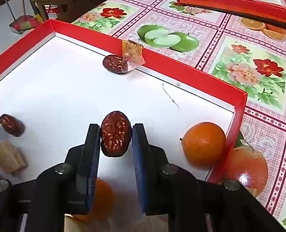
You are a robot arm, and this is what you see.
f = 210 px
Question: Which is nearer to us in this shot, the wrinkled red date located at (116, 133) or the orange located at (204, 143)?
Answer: wrinkled red date

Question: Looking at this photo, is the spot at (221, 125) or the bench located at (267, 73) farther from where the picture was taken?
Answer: bench located at (267, 73)

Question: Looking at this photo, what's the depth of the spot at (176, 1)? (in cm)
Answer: 31.4

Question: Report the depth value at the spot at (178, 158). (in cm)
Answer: 16.1

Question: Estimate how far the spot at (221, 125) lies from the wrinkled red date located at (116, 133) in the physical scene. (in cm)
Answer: 10.5

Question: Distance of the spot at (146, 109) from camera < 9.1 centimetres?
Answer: No.

